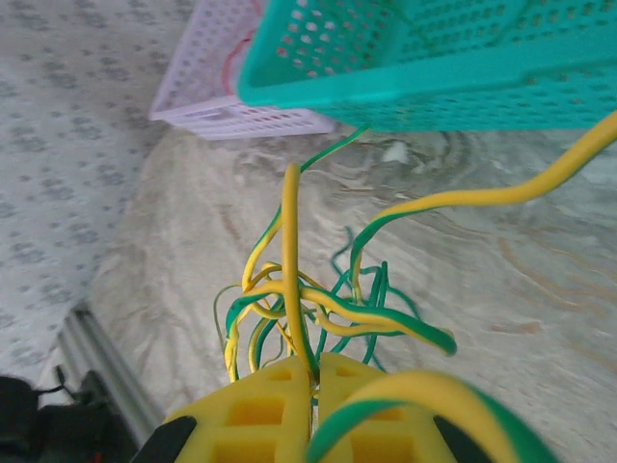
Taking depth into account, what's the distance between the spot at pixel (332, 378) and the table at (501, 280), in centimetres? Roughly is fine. around 16 centimetres
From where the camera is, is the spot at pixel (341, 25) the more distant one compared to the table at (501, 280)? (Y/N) Y
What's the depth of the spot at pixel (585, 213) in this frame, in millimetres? around 188 millimetres
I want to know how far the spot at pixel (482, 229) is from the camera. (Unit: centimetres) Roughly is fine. around 22 centimetres
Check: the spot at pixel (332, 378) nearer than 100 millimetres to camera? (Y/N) Y
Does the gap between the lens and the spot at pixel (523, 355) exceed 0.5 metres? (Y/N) N
